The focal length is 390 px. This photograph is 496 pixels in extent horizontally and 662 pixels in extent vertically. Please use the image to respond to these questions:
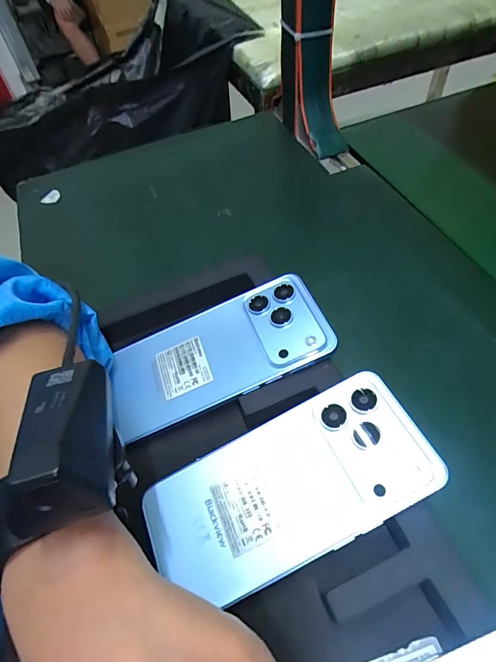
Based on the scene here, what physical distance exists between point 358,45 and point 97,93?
14.86 inches

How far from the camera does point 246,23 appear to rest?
59.4cm

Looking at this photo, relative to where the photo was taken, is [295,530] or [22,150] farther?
[22,150]

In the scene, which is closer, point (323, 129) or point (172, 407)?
point (172, 407)

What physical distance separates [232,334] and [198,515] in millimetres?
121

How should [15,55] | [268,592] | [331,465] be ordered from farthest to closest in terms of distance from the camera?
1. [15,55]
2. [331,465]
3. [268,592]

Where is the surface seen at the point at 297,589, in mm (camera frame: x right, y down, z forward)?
(25, 129, 192)

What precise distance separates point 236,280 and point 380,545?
209 mm

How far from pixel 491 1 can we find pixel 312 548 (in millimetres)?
801

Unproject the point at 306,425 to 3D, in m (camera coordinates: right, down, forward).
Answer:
(0.035, 0.057, 0.234)

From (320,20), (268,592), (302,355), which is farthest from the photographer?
(320,20)

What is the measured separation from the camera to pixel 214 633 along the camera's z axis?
0.137 meters

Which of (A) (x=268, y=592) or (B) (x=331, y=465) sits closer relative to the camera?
(A) (x=268, y=592)

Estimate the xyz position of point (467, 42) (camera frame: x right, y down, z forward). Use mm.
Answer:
(347, -455, 609)

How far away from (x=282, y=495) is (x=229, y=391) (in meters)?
0.073

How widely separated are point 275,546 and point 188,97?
65.0 centimetres

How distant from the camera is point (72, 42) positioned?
1.615m

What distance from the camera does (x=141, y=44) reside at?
0.814 m

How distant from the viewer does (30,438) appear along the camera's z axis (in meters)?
0.150

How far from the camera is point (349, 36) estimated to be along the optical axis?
1.814ft

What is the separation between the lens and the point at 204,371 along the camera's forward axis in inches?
10.62

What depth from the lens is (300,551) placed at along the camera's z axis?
199 millimetres

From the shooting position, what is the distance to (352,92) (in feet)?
1.962
